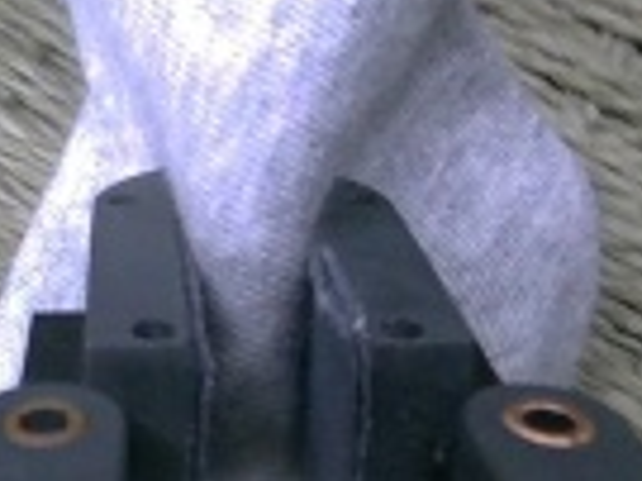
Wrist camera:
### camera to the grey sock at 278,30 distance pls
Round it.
4 in.

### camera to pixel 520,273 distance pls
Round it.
5 in.

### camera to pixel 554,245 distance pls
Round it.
5 in.

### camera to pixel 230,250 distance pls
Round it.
4 in.

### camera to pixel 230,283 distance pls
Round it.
4 in.

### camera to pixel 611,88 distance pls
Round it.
6 in.

